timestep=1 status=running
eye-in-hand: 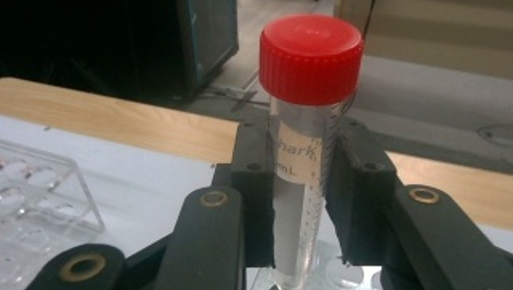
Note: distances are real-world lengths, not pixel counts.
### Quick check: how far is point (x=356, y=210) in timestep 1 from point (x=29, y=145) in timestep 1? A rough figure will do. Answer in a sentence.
The distance is about 15 inches.

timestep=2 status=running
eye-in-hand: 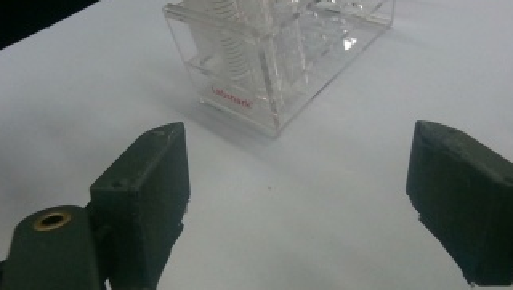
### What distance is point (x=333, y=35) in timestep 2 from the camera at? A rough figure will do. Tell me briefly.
Close to 9 inches.

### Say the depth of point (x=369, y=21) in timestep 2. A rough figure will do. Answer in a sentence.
That's 11 inches.

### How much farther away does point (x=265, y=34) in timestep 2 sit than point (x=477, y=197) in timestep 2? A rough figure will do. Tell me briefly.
Roughly 4 inches.

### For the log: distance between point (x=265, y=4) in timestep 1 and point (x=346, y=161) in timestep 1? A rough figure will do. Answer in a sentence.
They're about 126 inches apart.

